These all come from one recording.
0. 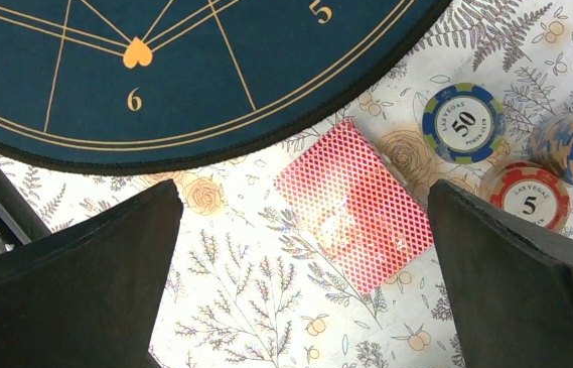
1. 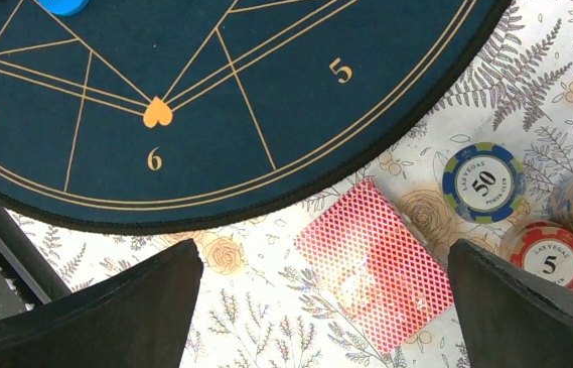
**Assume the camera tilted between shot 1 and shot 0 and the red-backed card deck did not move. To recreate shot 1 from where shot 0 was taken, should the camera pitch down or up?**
up

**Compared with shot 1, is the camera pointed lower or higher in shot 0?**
lower

